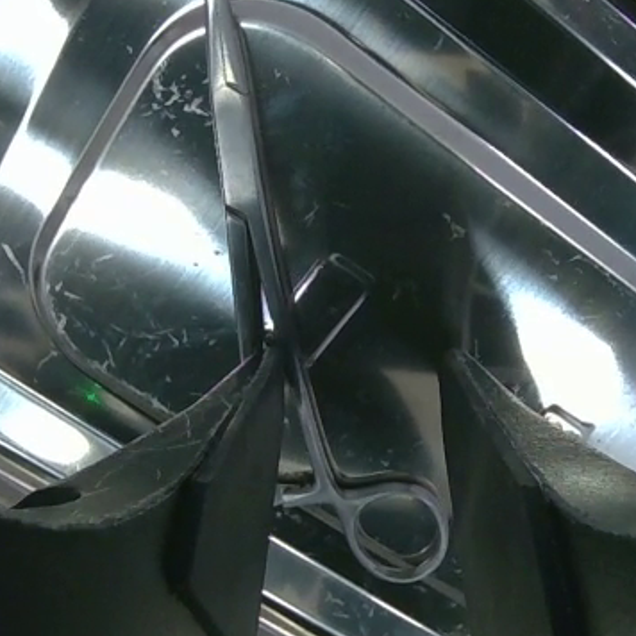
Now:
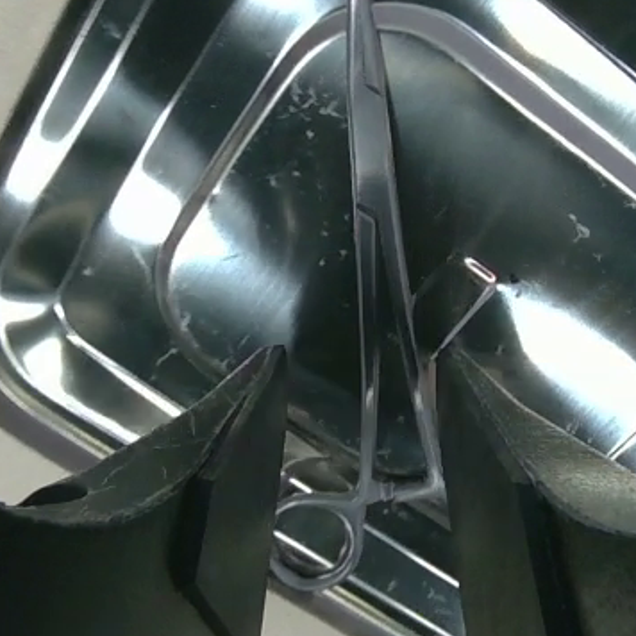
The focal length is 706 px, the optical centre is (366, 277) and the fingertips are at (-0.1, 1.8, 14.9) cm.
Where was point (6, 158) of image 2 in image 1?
out of view
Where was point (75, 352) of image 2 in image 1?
out of view
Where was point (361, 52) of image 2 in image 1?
[223, 51]
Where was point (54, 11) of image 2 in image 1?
out of view
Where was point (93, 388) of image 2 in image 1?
out of view
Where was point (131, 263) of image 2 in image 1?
[4, 264]
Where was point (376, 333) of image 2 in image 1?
[253, 336]
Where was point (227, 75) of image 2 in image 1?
[89, 71]
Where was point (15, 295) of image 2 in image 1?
out of view
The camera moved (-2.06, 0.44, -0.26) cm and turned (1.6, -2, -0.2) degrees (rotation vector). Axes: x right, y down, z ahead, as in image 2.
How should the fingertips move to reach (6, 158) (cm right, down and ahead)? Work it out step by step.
Same point in image 1: out of view, so can't triangulate
Depth ≈ 14.7 cm
Right of the camera = (x - centre x) × depth / focal length = (6 - 366) × 14.7 / 706 = -7.5 cm
Down from the camera = (y - centre y) × depth / focal length = (158 - 277) × 14.7 / 706 = -2.5 cm
Offset = (right, down, depth) - fingertips = (-7.5, -2.5, 14.7) - (-0.1, 1.8, 14.9) = (-7.4, -4.3, -0.2) cm
Would the fingertips close on that exact spot? no
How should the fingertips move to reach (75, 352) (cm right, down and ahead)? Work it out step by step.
Same point in image 1: out of view, so can't triangulate
Depth ≈ 16.2 cm
Right of the camera = (x - centre x) × depth / focal length = (75 - 366) × 16.2 / 706 = -6.7 cm
Down from the camera = (y - centre y) × depth / focal length = (352 - 277) × 16.2 / 706 = 1.7 cm
Offset = (right, down, depth) - fingertips = (-6.7, 1.7, 16.2) - (-0.1, 1.8, 14.9) = (-6.6, -0.1, 1.3) cm
Would the fingertips close on that exact spot? no
